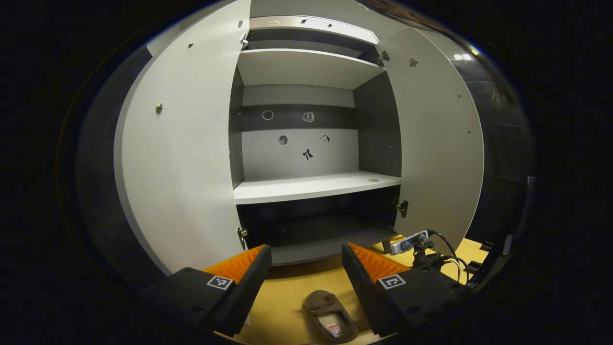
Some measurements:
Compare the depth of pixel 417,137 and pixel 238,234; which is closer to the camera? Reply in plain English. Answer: Pixel 238,234 is closest.
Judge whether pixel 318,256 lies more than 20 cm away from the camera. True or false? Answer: True.
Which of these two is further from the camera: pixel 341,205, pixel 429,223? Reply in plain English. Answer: Pixel 341,205 is the more distant one.
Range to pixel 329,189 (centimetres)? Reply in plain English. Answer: Its depth is about 37.3 cm.
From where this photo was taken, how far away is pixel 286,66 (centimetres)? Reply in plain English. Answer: Depth: 39.6 cm.
